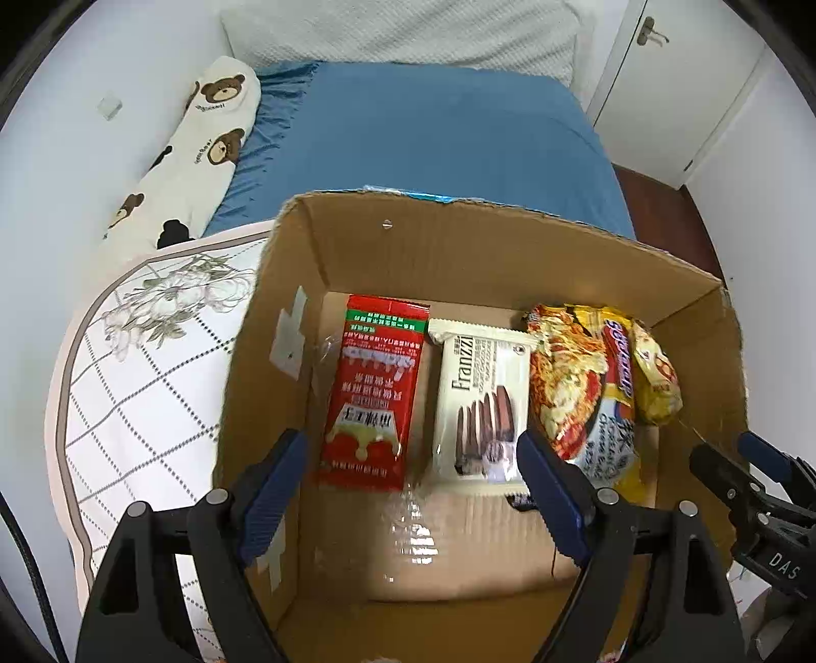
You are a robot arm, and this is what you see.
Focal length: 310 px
Across, is the red packet bigger than 10 cm? -> no
Seen from the camera, which is farther off, the cardboard box or the quilted floral cover? -> the quilted floral cover
How far is the white Franzzi biscuit pack from me, looking through this camera? -> about 17.9 cm
At what distance from the camera does the blue bed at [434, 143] appear? -> about 68.2 cm
